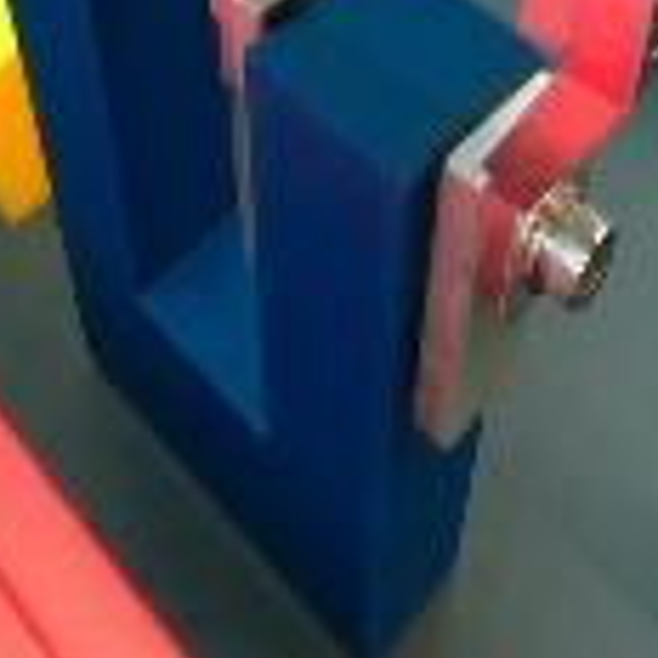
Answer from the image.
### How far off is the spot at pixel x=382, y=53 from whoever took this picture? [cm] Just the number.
13.4

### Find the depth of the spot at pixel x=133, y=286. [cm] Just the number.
20.2

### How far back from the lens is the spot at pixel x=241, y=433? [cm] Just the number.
19.0

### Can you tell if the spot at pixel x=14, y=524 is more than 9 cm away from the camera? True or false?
true

